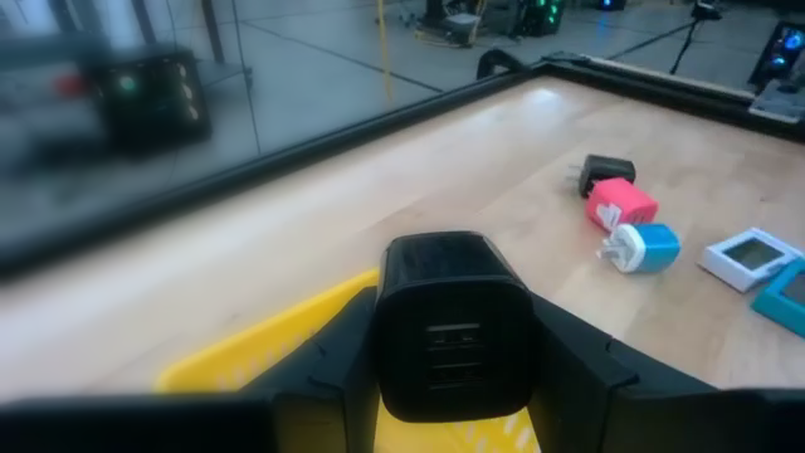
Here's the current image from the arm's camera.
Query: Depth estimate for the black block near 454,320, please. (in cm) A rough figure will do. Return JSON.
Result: {"answer_cm": 8}
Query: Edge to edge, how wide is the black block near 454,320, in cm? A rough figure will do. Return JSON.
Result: {"answer_cm": 3}
